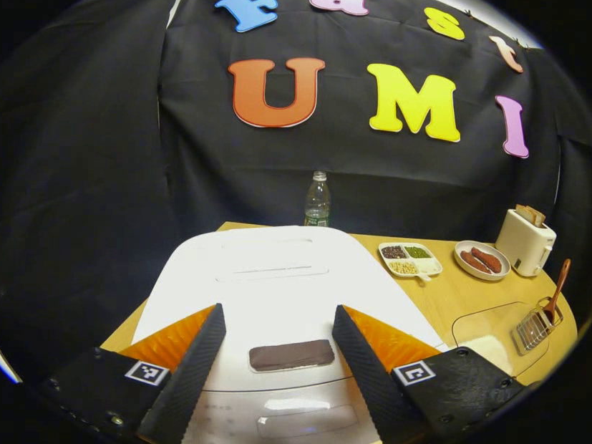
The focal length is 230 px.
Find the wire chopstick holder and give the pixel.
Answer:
[535, 326]

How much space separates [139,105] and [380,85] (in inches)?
29.57

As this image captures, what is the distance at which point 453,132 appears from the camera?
56.9 cm

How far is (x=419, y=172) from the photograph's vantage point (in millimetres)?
647

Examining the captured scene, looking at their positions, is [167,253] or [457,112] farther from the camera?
[167,253]

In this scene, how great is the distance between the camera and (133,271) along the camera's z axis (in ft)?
2.01

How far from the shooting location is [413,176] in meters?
0.66

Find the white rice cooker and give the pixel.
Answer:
(274, 285)

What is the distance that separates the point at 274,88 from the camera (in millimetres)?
582

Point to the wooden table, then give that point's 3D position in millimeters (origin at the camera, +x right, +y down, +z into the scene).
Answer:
[460, 292], at (351, 168, 369)

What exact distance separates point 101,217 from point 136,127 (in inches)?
12.98

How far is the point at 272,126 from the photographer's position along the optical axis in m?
0.63

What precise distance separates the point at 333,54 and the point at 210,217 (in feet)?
2.49

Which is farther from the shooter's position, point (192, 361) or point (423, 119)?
point (423, 119)

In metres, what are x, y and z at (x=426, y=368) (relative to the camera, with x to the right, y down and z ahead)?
(0.056, 0.069, 0.064)

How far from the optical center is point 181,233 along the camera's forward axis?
2.590ft

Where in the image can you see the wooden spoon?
[560, 281]

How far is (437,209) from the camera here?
0.69m

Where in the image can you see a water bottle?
(317,200)

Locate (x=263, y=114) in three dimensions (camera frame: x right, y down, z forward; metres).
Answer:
(-0.096, -0.367, 0.615)

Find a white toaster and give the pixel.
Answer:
(525, 242)

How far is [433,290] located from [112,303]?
917mm

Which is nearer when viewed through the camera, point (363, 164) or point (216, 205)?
point (363, 164)
